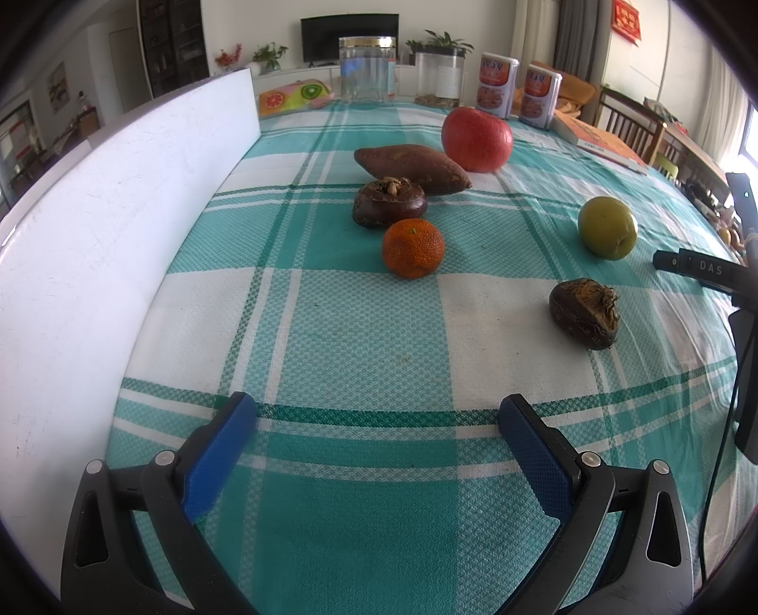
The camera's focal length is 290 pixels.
Suppose the sweet potato @ (411,168) is pushed on its right side, camera view. Does it slide toward the yellow-green round fruit @ (608,227)? Answer in JSON.

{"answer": "no"}

Sorting objects by depth in ascending order, with depth measured from the camera, which comes first, the small mandarin @ (413,247) or the red apple @ (476,138)? Answer in JSON.

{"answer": "the small mandarin"}

If the picture were rotated 270 degrees clockwise, would the small mandarin @ (413,247) appear above or below the yellow-green round fruit @ (608,227)? Answer in JSON.

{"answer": "below"}

Suppose a laser rangefinder on the camera measures both. Which reflection returns sooner, the red apple @ (476,138) or the small mandarin @ (413,247)? Answer in JSON.

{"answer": "the small mandarin"}

